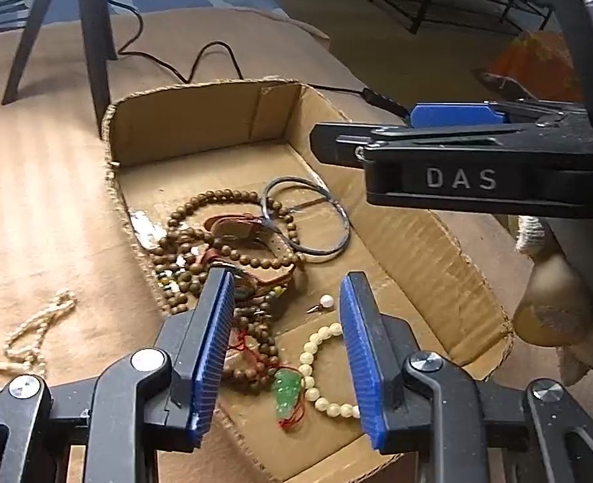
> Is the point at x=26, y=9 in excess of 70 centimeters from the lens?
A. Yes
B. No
B. No
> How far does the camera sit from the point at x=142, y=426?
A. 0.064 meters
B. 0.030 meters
A. 0.064 meters
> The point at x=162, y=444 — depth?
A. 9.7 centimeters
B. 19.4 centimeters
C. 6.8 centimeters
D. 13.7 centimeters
C. 6.8 centimeters
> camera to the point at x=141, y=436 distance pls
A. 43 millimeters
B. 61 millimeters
B. 61 millimeters
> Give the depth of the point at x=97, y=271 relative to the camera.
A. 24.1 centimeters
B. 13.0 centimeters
A. 24.1 centimeters
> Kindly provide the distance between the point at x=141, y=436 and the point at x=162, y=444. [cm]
0.8 centimeters
